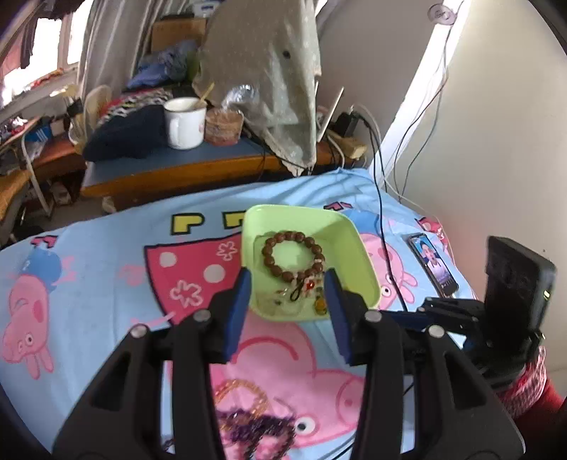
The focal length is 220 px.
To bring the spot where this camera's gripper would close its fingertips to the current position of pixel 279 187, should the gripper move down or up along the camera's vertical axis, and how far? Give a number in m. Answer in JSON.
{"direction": "up", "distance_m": 0.106}

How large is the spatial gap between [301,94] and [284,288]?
0.34 m

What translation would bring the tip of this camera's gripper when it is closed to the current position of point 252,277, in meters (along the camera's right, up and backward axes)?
(-0.044, -0.036, -0.144)

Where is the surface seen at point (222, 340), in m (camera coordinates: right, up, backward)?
(-0.023, -0.042, -0.067)

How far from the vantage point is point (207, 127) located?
0.39 m

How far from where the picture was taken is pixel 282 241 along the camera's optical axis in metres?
0.33

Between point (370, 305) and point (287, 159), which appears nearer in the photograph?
point (370, 305)

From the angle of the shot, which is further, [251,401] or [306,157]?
[306,157]

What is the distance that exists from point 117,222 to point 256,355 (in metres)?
0.29

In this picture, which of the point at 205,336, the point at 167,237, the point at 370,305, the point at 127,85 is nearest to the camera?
the point at 205,336

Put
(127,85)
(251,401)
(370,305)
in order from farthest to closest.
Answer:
1. (127,85)
2. (370,305)
3. (251,401)

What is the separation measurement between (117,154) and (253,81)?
1.005 feet

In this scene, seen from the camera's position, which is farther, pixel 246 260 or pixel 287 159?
pixel 287 159

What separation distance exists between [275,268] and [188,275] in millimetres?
116

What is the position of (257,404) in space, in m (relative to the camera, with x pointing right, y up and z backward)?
(-0.031, -0.193, -0.172)

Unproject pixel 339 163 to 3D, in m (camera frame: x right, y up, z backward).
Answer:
(0.139, 0.159, -0.551)

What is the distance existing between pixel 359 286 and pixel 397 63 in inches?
20.86

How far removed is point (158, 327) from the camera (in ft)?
0.65

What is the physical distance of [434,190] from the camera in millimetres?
525

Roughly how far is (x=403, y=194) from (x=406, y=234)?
0.24 m

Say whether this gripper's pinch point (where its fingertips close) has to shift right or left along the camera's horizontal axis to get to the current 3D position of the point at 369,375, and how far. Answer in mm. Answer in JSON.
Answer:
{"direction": "right", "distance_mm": 25}

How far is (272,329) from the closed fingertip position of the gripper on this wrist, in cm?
14.3

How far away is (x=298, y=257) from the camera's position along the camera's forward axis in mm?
321

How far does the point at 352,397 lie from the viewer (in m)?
0.19

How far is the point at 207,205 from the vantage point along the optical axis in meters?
0.35

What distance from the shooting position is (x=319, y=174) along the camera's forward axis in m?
0.52

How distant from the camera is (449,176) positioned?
476mm
